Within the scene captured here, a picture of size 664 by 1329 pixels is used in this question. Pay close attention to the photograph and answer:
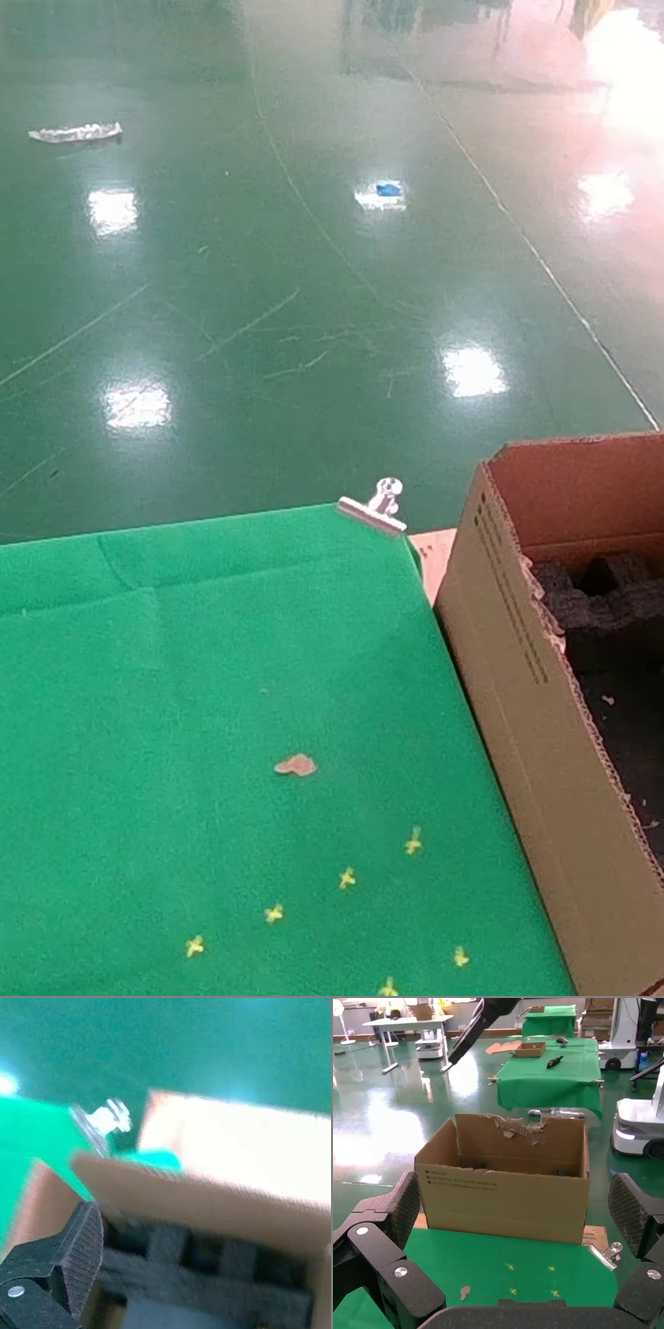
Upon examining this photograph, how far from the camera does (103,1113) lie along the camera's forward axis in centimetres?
53.7

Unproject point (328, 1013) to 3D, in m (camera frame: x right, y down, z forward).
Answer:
(0.204, -0.187, 0.547)

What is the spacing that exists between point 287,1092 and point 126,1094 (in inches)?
7.57

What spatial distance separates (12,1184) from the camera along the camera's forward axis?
1.729ft

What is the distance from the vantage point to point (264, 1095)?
1.731 ft

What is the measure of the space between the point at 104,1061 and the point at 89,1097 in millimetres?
49

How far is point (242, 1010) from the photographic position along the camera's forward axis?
0.558 meters

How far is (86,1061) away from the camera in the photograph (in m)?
0.557

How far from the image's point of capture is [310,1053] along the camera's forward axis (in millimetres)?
536

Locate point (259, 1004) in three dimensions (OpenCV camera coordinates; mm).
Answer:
(118, -198, 558)

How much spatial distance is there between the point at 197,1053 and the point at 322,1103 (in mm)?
162

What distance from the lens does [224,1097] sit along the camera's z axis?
53.1 cm

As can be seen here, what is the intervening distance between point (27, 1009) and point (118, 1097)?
16.5cm

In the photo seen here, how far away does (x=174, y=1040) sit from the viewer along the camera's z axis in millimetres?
555

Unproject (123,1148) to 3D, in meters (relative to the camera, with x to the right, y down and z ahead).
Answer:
(-0.047, -0.017, 0.526)

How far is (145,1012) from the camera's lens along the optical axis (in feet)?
1.862
